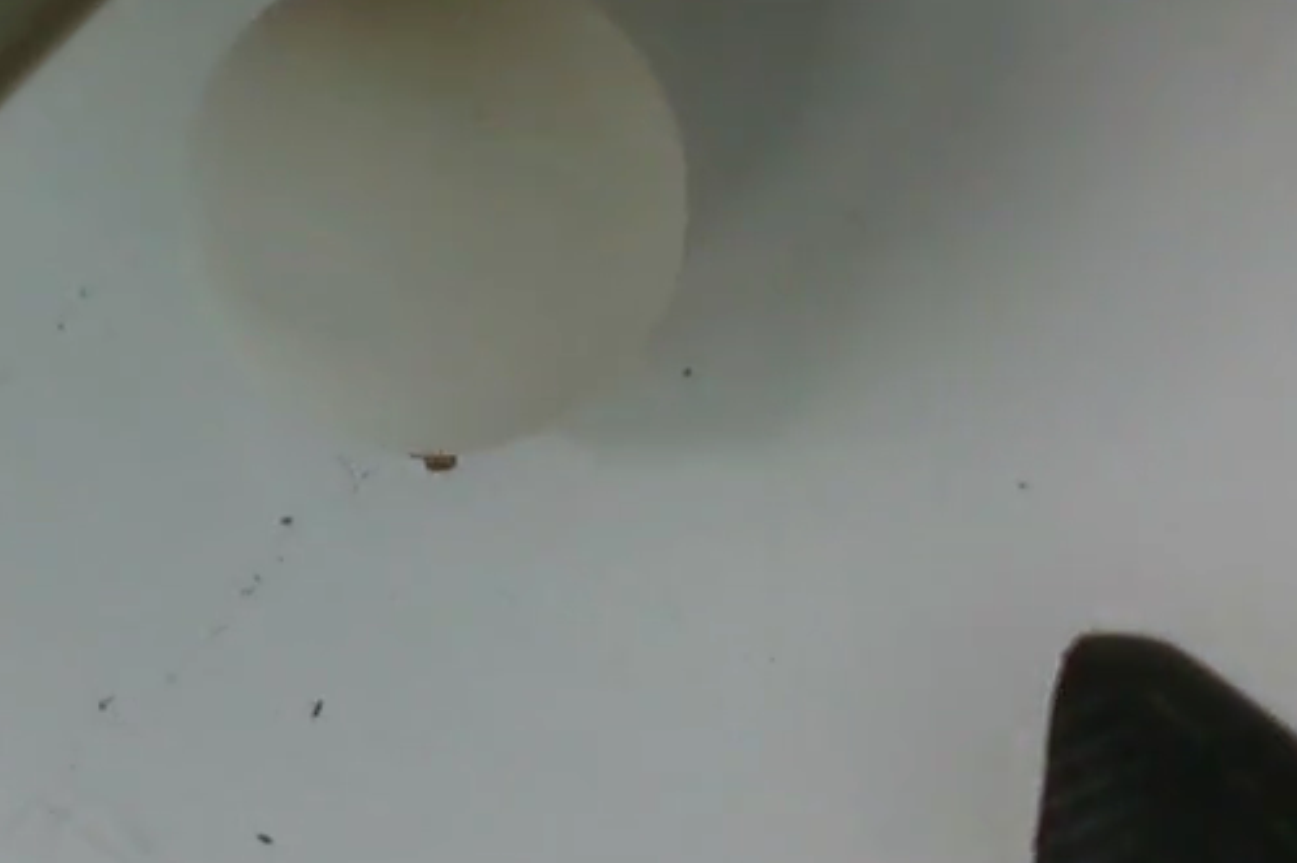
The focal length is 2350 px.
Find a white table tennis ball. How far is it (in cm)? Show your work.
Position in the image: (435, 120)
Opposite edges: (198, 202), (684, 202)
Span in the image = 684 - 198 = 486 px
Physical span: about 3.6 cm
Depth = focal length * physical span / span in the image = 2350 * 3.6 / 486 = 17.4 cm
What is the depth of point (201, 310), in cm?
20.9
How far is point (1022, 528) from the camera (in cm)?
20.0
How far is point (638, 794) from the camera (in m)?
0.206
